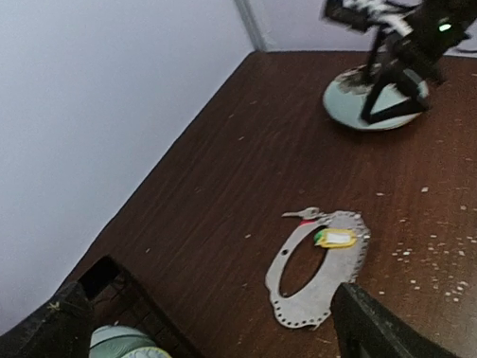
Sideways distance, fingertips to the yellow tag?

15.3 centimeters right

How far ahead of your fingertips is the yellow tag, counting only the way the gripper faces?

23.5 centimeters

